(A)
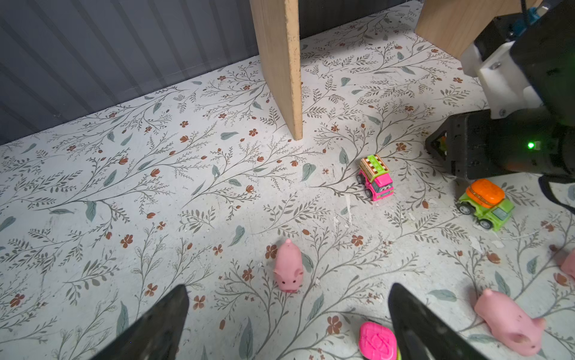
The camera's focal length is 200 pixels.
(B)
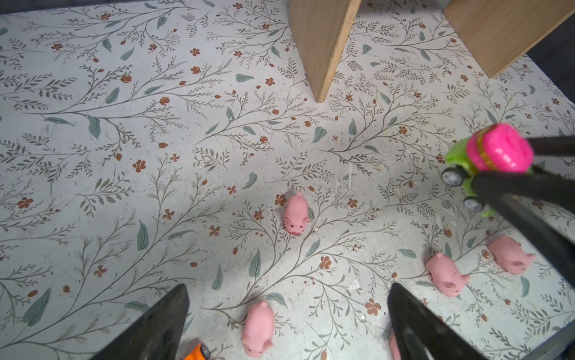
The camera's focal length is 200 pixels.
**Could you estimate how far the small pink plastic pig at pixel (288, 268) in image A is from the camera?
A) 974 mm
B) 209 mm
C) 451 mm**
B) 209 mm

